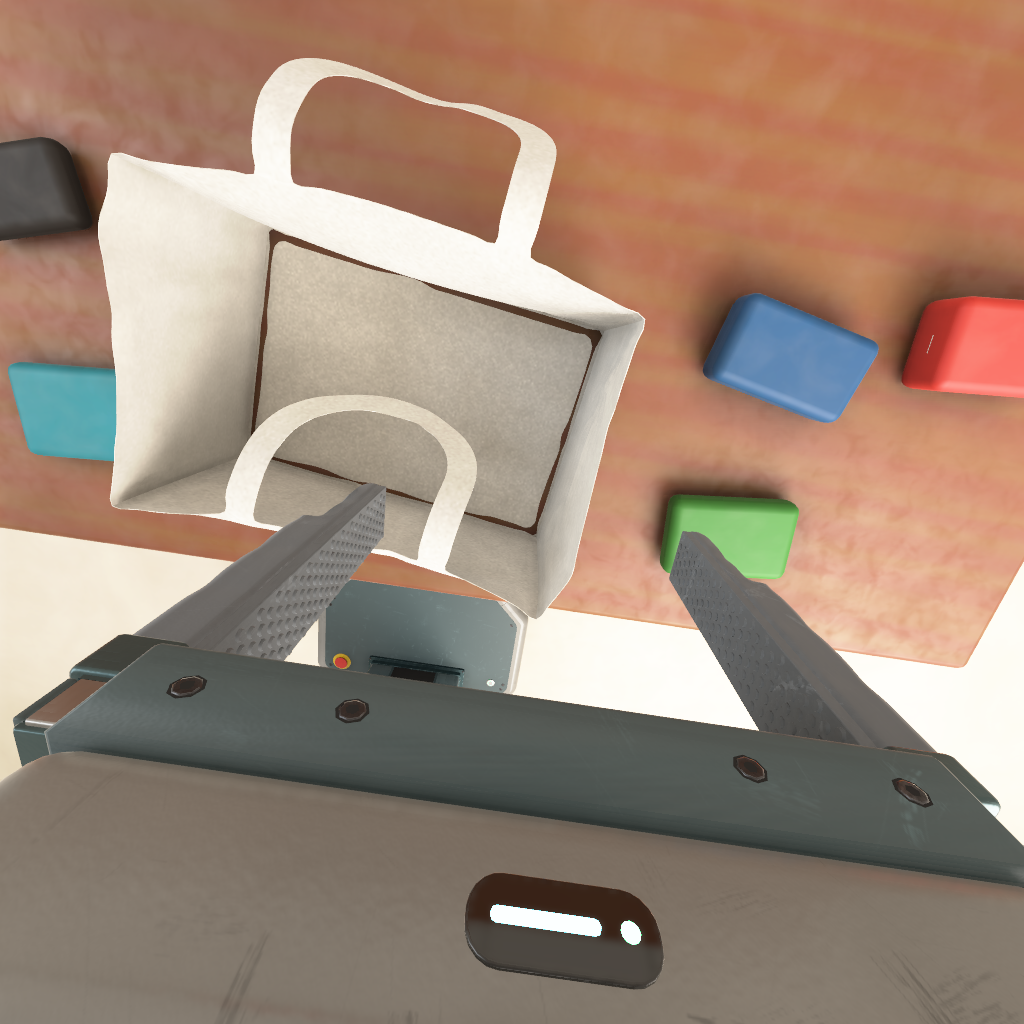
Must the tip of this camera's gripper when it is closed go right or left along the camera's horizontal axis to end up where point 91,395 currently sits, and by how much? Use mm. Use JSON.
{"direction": "left", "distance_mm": 492}

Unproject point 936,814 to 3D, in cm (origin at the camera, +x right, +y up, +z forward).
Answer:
(5.9, -4.2, 6.6)

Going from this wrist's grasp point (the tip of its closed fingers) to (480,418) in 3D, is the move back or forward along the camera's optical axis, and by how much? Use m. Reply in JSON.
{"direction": "forward", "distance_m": 0.352}

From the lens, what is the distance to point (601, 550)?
2.009 feet

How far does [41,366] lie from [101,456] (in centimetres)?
11.2

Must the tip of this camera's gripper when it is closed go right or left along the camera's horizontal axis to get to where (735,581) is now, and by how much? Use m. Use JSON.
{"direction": "right", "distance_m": 0.067}

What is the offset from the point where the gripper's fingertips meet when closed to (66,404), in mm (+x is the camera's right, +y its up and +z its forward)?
(-525, 134, 338)

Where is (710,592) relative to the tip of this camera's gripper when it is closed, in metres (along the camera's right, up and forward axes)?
(0.062, -0.019, -0.041)

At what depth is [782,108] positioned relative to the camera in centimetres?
45.4

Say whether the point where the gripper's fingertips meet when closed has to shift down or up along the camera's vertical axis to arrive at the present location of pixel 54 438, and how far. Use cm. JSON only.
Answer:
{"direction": "up", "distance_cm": 9.7}

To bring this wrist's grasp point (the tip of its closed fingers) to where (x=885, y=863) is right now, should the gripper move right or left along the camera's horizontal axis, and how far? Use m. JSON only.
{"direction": "right", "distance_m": 0.039}

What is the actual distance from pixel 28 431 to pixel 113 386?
13.0 centimetres

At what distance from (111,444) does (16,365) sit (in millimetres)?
127

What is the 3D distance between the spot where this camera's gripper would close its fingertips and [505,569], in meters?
0.306

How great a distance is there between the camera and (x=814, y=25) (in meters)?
0.433

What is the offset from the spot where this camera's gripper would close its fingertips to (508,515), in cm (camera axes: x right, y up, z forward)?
(-1.3, 0.5, 39.3)

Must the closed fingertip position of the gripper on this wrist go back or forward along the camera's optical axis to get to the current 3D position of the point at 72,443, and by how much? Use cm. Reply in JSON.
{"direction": "forward", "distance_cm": 35.4}

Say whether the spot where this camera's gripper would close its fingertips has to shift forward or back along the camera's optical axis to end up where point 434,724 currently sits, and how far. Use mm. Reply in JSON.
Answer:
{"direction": "back", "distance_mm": 140}

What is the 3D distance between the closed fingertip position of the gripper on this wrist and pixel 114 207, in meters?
0.389

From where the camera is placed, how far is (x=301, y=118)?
1.548ft
